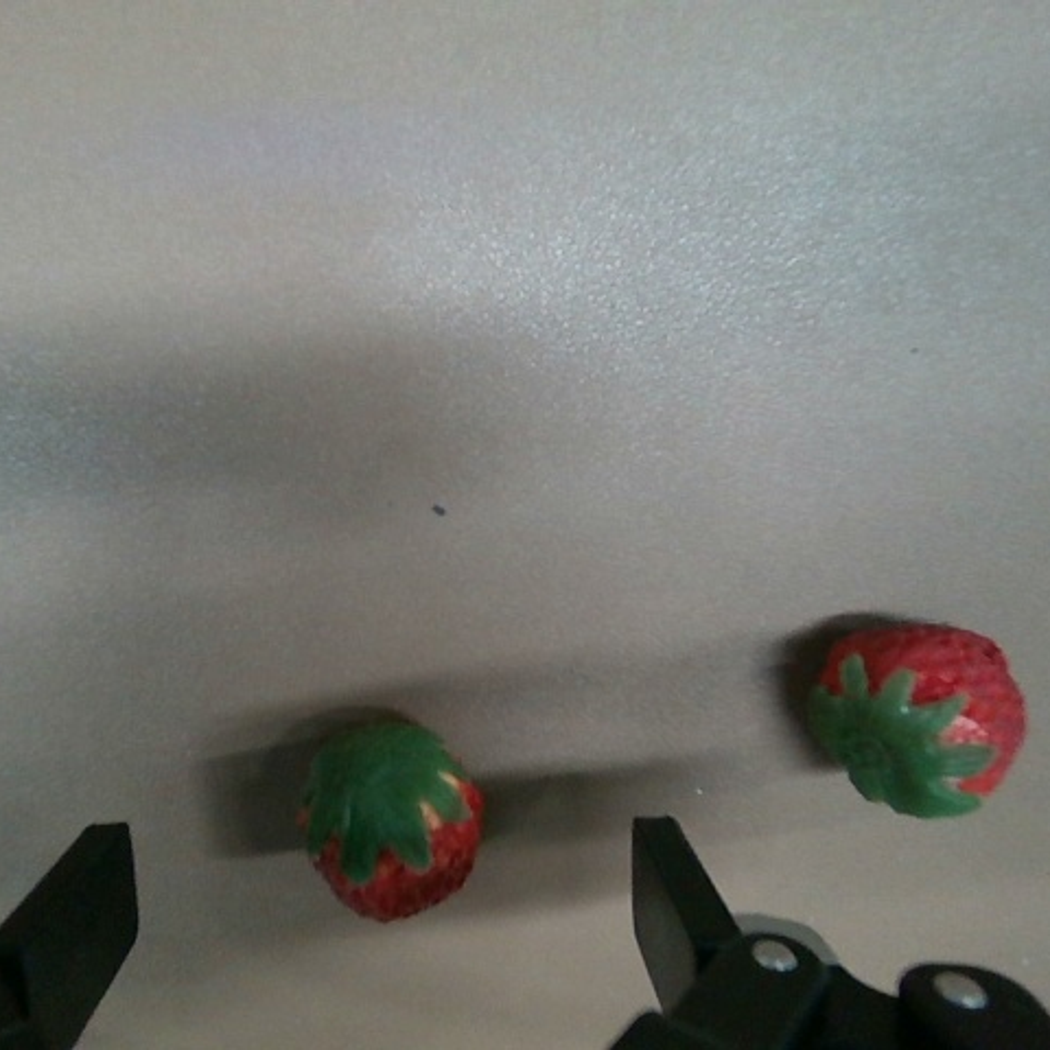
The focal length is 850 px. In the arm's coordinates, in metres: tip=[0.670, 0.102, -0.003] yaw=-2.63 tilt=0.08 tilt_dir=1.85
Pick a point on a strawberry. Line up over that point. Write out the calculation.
Strawberry: at (919, 701)
Where the gripper would land: (384, 836)
Offset right in the image ≈ 0.086 m
Offset up in the image ≈ 0.037 m
Image right, in the arm's axes = (cos(yaw), sin(yaw)) = (cos(-2.63), sin(-2.63)) = (-0.872, -0.490)
Image up, in the arm's axes = (-sin(yaw), cos(yaw)) = (0.490, -0.872)
Move = offset right × image right + offset up × image up = 0.086 × (-0.872, -0.490) + 0.037 × (0.490, -0.872) = (-0.057, -0.074) m
Goal = tip + move = (0.670, 0.102) + (-0.057, -0.074) = (0.613, 0.028) m
Length of the move = √((-0.057)² + (-0.074)²) = 0.093 m
Lined up before moving (within 0.02 m)? 0.093 ≥ 0.02, so no
